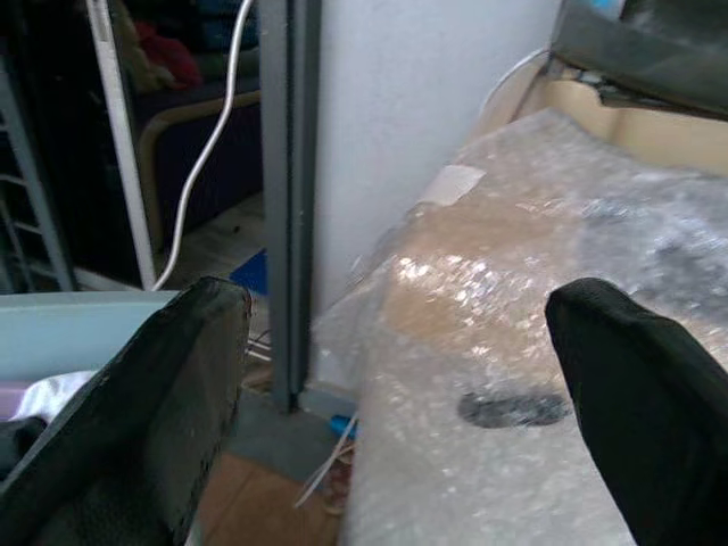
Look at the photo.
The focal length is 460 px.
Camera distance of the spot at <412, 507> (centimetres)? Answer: Approx. 25.2 cm
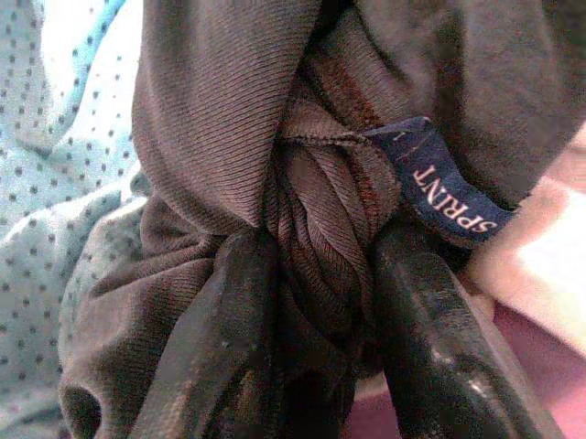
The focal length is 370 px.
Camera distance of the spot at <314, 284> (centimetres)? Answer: Approx. 8.7 cm
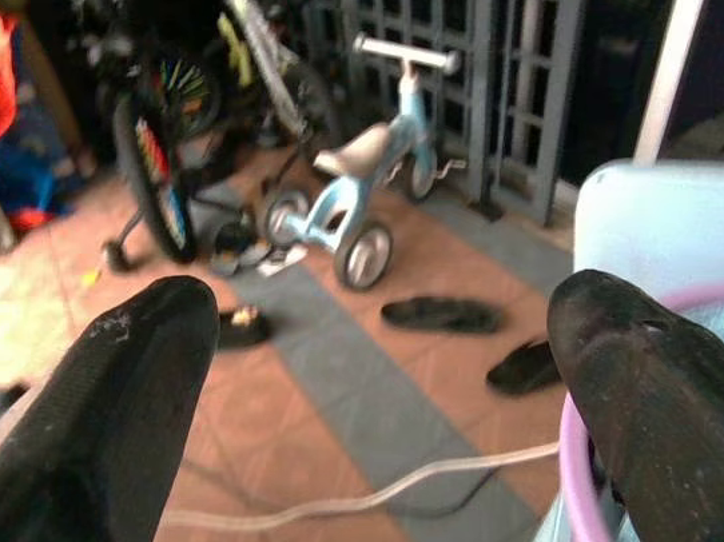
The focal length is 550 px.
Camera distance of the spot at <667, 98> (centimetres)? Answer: Approx. 105.2 cm
